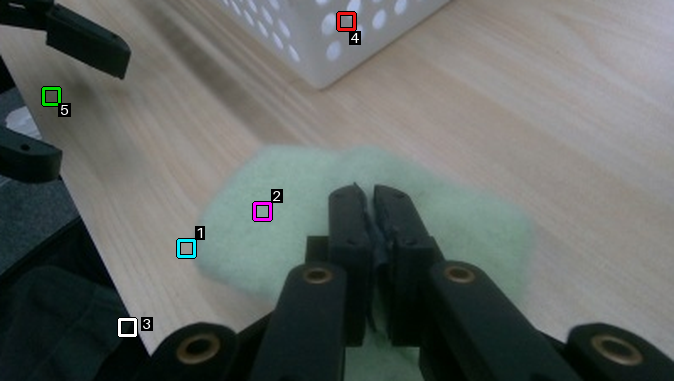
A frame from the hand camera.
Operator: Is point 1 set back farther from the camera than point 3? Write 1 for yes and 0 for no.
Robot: 0
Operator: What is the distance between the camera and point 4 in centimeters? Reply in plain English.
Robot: In camera coordinates, point 4 has a depth of 17.3 centimetres.
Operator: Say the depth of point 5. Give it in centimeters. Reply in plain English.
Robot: In camera coordinates, point 5 has a depth of 23.5 centimetres.
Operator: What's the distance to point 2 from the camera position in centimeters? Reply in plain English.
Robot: Along the camera's viewing axis, point 2 is 16.5 centimetres out.
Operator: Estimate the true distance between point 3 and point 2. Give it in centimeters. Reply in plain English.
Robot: From point 3 to point 2 it is 15.1 centimetres.
